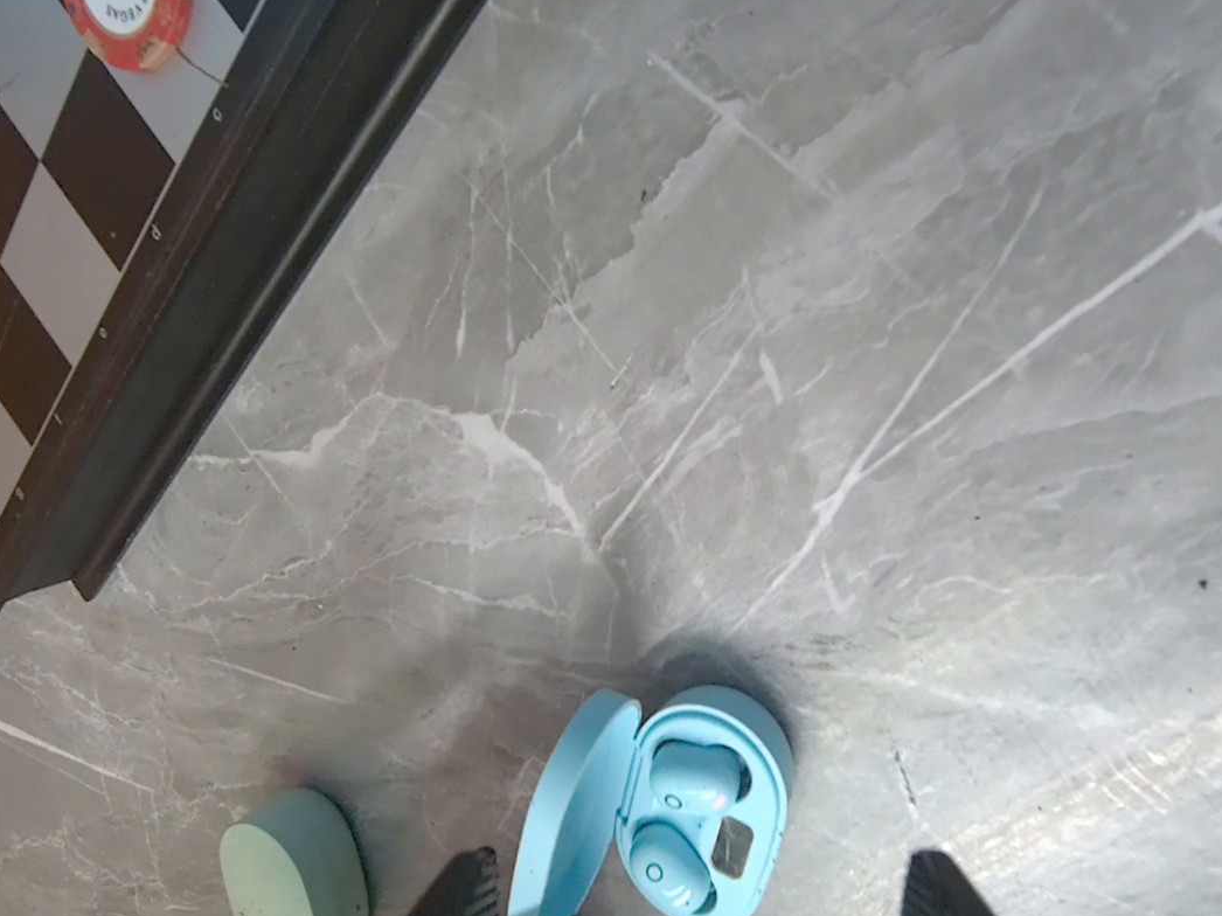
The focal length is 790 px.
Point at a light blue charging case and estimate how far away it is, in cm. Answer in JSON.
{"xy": [596, 803], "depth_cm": 17.6}
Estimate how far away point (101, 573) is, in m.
0.287
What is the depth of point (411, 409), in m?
0.221
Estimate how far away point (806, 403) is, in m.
0.177
